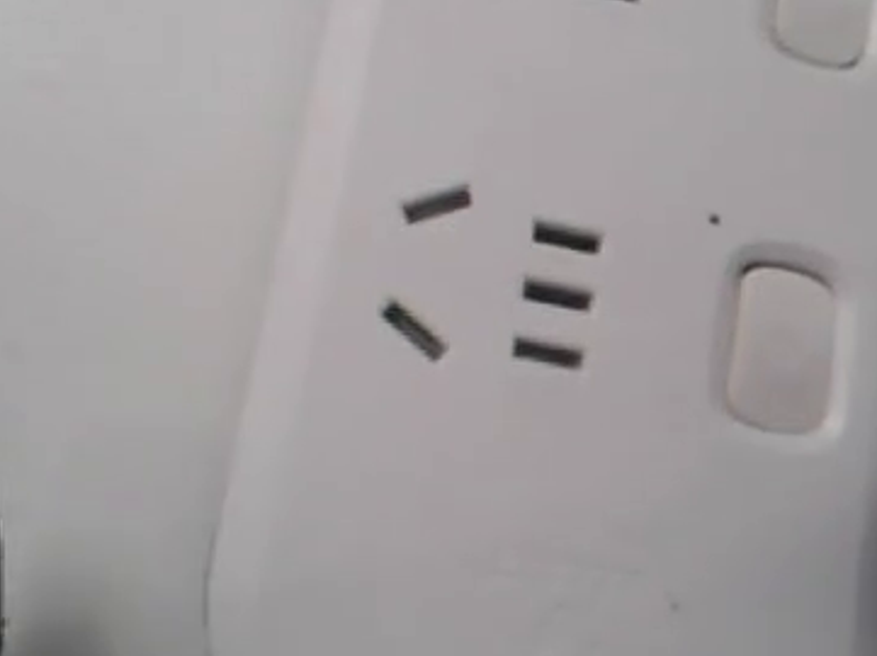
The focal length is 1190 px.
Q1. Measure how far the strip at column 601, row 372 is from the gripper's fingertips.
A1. ~27 mm.

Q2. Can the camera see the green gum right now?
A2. Nope.

